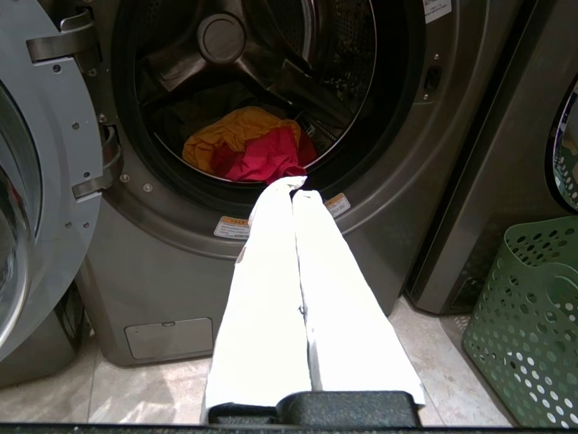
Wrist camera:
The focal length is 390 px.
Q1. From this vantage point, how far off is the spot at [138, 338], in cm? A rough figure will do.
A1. 72 cm

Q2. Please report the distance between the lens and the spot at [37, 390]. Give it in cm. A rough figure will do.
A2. 72 cm

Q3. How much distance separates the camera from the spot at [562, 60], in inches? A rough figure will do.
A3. 24 in

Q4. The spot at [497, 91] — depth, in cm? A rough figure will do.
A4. 66 cm

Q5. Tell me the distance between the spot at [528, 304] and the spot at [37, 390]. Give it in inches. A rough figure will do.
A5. 36 in

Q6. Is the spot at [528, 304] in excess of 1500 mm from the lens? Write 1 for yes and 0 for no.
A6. 0

